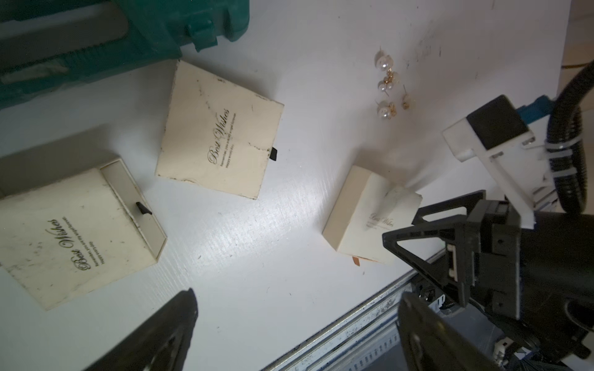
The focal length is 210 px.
Of the spot at (470, 288) and the spot at (534, 58), the one sitting further away is the spot at (534, 58).
The camera sees the spot at (245, 328) at a depth of 10.1 inches.
The spot at (274, 184) lies at roughly 8.4 inches from the camera.
